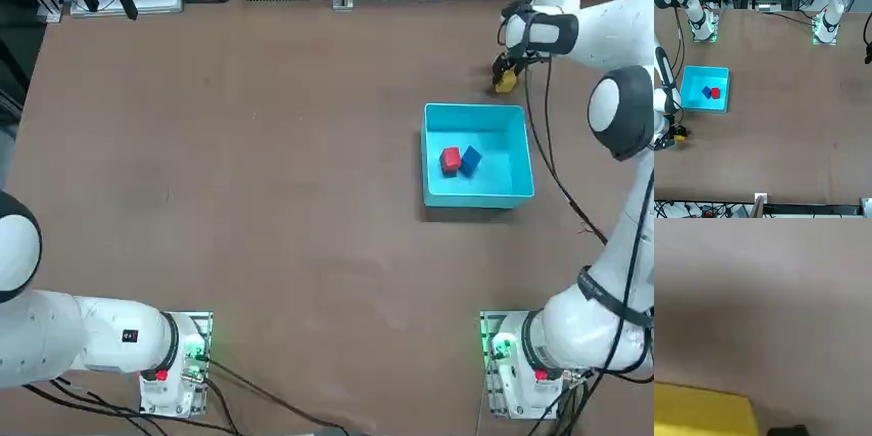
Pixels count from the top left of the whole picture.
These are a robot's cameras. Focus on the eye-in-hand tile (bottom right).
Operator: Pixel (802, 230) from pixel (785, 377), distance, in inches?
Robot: Straight line: 2.5 in.
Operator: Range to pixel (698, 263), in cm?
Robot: Maybe 16.9 cm.
